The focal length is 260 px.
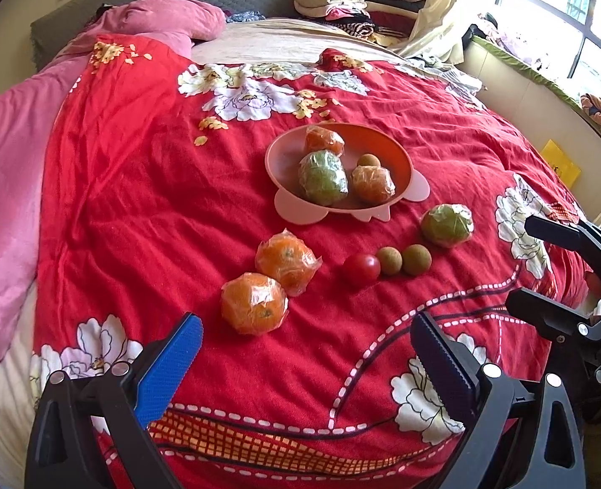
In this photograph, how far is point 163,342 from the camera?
0.271 ft

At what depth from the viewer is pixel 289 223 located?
0.217 metres

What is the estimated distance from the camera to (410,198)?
23.1cm

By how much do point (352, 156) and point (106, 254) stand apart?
0.273 m

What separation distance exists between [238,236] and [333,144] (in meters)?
0.132

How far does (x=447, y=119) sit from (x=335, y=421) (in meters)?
0.461

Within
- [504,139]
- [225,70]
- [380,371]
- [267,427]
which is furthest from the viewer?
[225,70]

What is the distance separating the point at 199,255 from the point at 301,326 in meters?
0.097

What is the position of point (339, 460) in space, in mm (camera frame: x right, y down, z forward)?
(24, 136, 120)

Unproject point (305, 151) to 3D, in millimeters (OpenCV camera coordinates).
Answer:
(5, -98, 261)

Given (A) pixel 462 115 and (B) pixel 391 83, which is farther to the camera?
(B) pixel 391 83

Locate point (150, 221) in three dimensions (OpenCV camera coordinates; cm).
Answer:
(-14.0, -2.1, 21.3)

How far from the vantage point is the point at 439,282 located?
0.663 ft

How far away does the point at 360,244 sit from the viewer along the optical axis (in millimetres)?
216

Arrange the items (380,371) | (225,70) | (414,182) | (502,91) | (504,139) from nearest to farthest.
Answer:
(380,371) < (414,182) < (504,139) < (225,70) < (502,91)

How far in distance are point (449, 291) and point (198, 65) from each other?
0.595 meters

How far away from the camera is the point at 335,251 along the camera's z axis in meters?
0.209

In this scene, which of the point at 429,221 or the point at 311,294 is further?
the point at 429,221

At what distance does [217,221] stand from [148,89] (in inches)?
11.03

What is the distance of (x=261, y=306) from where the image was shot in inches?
5.80

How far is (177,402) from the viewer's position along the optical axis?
0.422 feet

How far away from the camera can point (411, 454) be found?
126 mm

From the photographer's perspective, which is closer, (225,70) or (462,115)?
(462,115)
